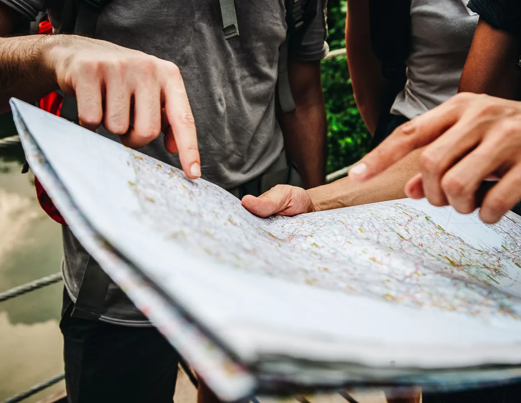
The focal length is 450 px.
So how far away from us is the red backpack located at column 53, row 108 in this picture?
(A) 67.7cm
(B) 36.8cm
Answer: (A)
